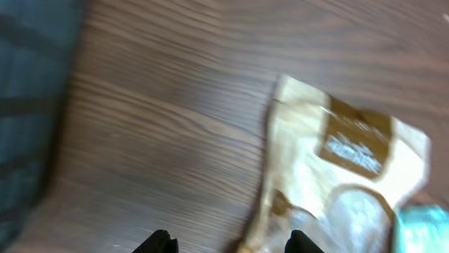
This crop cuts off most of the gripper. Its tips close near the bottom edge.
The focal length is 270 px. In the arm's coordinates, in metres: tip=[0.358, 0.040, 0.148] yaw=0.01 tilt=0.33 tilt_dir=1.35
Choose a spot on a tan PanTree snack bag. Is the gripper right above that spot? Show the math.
Tan PanTree snack bag: pixel (346, 167)
Spot straight below the gripper: (207, 163)
Gap right in the image: about 0.120 m
Gap up in the image: about 0.003 m
Image right, in the arm's axes = (cos(yaw), sin(yaw)) = (cos(0.01), sin(0.01)) = (1.000, 0.010)
Image up, in the arm's axes = (-sin(yaw), cos(yaw)) = (-0.010, 1.000)
Move = gap right * image right + gap up * image up = 0.120 * (1.000, 0.010) + 0.003 * (-0.010, 1.000) = (0.120, 0.004) m
Target = tip + move = (0.358, 0.040) + (0.120, 0.004) = (0.478, 0.044) m
Distance to move = sqrt(0.120^2 + 0.004^2) = 0.120 m
Lined up (within 0.02 m)? 0.120 >= 0.02, so no
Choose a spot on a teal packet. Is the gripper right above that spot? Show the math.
Teal packet: pixel (436, 235)
Spot straight below the gripper: (207, 163)
Gap right in the image: about 0.218 m
Gap up in the image: about -0.065 m
Image right, in the arm's axes = (cos(yaw), sin(yaw)) = (cos(0.01), sin(0.01)) = (1.000, 0.010)
Image up, in the arm's axes = (-sin(yaw), cos(yaw)) = (-0.010, 1.000)
Move = gap right * image right + gap up * image up = 0.218 * (1.000, 0.010) + (-0.065) * (-0.010, 1.000) = (0.219, -0.063) m
Target = tip + move = (0.358, 0.040) + (0.219, -0.063) = (0.577, -0.023) m
Distance to move = sqrt(0.219^2 + (-0.063)^2) = 0.228 m
Lined up (within 0.02 m)? 0.228 >= 0.02, so no
